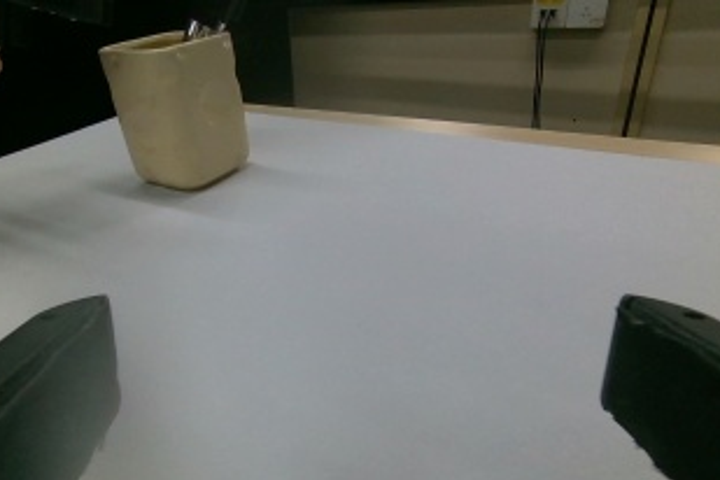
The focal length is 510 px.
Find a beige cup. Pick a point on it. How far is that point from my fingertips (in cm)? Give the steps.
Where the fingertips would meet: pixel (353, 308), depth: about 11.2 cm
Beige cup: pixel (168, 75), depth: about 35.7 cm
Ahead = object depth - fingertip depth = 35.7 - 11.2 = 24.5 cm
Right of the fingertips: about -11.1 cm
Down from the fingertips: about -15.0 cm
Total distance = sqrt(ahead^2 + right^2 + down^2) = sqrt(24.5^2 + (-11.1)^2 + (-15.0)^2) = 30.8 cm
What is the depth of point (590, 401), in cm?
19.0
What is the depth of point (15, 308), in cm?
29.0
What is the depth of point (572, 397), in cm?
19.2
